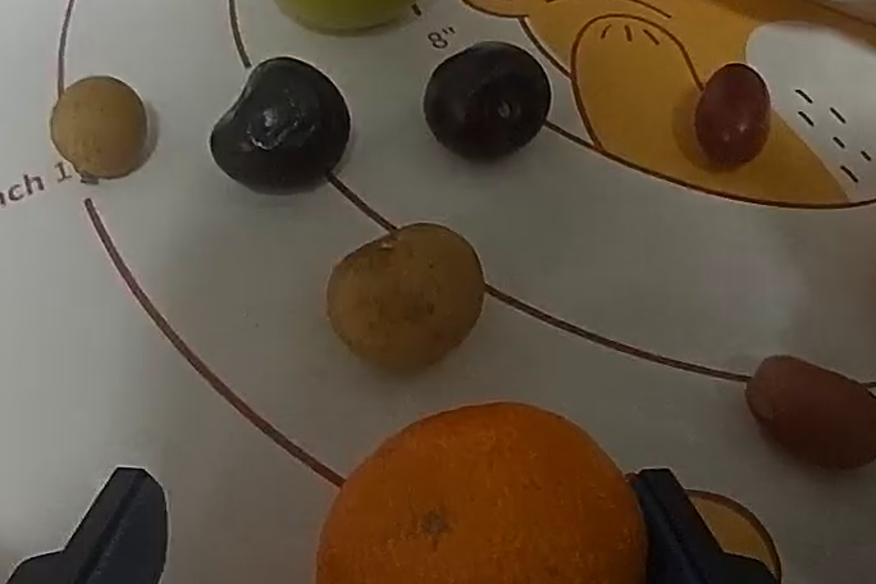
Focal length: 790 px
If the screen darkens row by row starting at the bottom, which of the brownish round fruit at pixel [406, 297] or the large orange at pixel [483, 566] goes dark first? Format: JSON
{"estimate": "the large orange"}

In the camera image, is it false that the brownish round fruit at pixel [406, 297] isn't on the small tan fruit at pixel [99, 128]'s right? Format: JSON
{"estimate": "yes"}

With the least rotation, the arm should get the small tan fruit at pixel [99, 128] off the edge of the image. Should the camera yaw left or right? Format: JSON
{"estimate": "right"}

